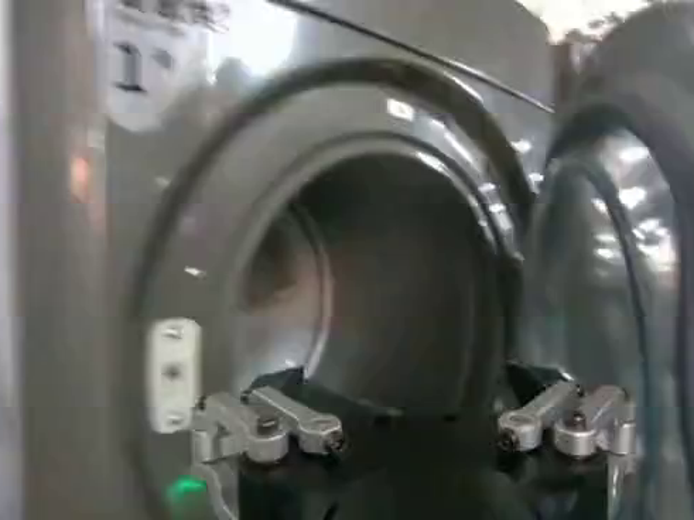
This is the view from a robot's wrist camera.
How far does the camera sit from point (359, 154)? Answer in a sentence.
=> Its depth is about 19.4 inches.
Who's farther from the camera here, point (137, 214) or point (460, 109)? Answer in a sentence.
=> Point (460, 109) is farther.
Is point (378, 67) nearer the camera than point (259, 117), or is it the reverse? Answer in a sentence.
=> Point (259, 117) is the nearer one.
